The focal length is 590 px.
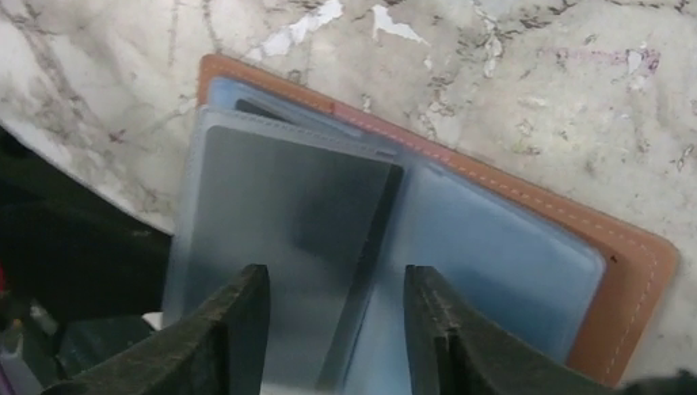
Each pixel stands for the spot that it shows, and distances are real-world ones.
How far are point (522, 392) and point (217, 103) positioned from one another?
15.4cm

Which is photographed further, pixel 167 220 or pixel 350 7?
pixel 167 220

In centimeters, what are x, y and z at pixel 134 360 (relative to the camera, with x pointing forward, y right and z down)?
(8.8, -3.2, 2.4)

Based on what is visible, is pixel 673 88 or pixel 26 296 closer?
pixel 673 88

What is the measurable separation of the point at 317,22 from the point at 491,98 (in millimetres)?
61

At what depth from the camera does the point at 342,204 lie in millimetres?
165

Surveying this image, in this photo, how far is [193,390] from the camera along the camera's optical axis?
0.276 feet

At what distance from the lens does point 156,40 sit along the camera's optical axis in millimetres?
232

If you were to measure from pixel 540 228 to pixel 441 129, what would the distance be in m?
0.039

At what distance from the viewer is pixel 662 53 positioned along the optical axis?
12.0 cm

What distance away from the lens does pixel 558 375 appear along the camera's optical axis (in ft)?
0.256

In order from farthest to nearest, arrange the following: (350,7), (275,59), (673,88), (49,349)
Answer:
(49,349) → (275,59) → (350,7) → (673,88)

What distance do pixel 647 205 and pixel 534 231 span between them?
25 millimetres

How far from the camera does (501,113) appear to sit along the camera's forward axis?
0.478 feet

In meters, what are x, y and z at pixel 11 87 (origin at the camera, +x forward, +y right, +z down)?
(0.327, -0.185, -0.060)

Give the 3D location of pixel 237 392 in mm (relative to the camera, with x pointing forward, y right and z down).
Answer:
(113, -21, 37)

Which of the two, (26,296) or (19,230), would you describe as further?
(26,296)

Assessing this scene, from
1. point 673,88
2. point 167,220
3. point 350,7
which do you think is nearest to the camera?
point 673,88

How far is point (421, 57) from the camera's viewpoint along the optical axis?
157 millimetres

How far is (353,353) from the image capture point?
184 mm

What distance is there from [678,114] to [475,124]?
1.87 inches

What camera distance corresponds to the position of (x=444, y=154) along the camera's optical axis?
0.155m
